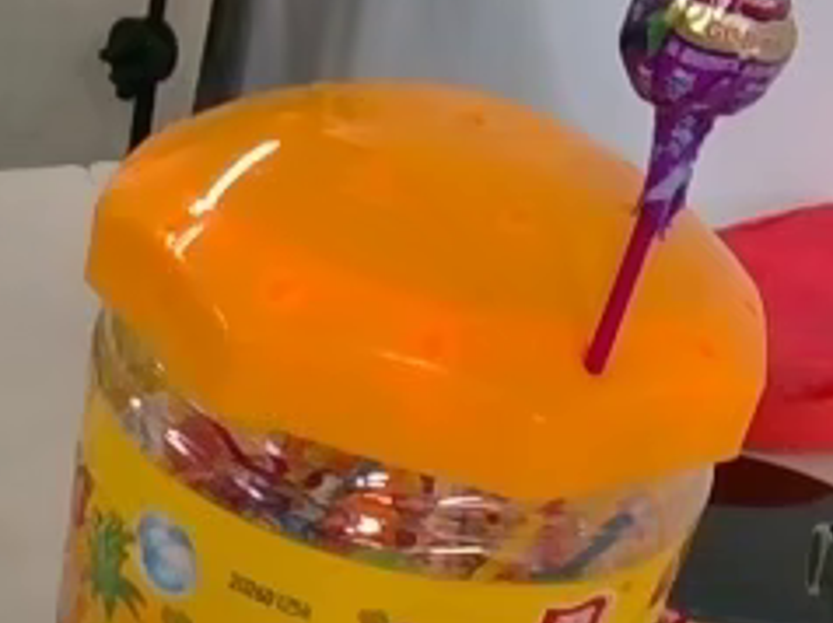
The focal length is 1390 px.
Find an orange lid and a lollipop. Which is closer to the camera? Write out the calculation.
Orange lid: pixel (365, 267), depth ≈ 25.5 cm
Lollipop: pixel (708, 33), depth ≈ 21.4 cm
Depths: 21.4 < 25.5
Closer to the camera: lollipop
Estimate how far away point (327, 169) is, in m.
0.28
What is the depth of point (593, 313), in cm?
25.3
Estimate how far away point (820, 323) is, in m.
0.71
